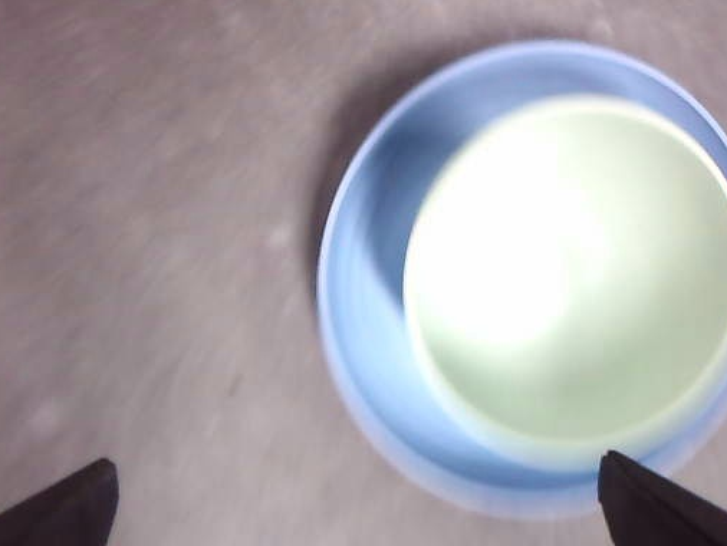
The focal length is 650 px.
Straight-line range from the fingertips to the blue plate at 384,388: 6 in.
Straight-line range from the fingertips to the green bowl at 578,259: 8 in.
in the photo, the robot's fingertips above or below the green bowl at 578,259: Below.
